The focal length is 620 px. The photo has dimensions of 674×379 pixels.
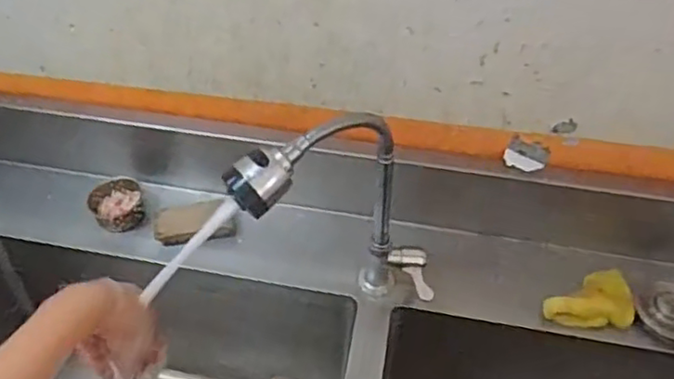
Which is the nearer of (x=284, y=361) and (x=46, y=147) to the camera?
(x=284, y=361)

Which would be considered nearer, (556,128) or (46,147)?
(556,128)

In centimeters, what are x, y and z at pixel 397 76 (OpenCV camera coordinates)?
(7.2, -13.7, 73.9)

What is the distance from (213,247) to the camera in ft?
2.73

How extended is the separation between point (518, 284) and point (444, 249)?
4.02 inches

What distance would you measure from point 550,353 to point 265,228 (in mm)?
437

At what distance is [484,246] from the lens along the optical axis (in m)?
0.84

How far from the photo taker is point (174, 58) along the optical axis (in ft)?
2.54

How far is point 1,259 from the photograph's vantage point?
83.0 cm

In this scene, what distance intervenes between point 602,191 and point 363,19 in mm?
376

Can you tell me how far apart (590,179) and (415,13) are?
317mm

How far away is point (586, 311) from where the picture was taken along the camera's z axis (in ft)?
2.40

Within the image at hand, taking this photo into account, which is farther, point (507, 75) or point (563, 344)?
point (563, 344)

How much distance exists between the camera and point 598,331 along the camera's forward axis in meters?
0.79

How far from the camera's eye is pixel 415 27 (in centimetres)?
67.2

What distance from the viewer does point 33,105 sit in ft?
2.77

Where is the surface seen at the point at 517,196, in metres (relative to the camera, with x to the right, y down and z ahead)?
(0.230, 0.006, 0.809)

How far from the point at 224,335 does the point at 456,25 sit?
52.4cm

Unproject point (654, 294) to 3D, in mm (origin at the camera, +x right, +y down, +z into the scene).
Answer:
(372, 120, 760)

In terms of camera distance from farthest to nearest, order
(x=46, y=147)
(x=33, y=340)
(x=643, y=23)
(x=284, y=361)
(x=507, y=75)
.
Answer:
(x=46, y=147) → (x=284, y=361) → (x=507, y=75) → (x=643, y=23) → (x=33, y=340)

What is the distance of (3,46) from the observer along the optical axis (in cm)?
77.5

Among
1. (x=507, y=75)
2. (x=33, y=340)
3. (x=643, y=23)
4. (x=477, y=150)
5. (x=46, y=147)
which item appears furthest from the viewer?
(x=46, y=147)

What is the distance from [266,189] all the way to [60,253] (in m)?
0.55
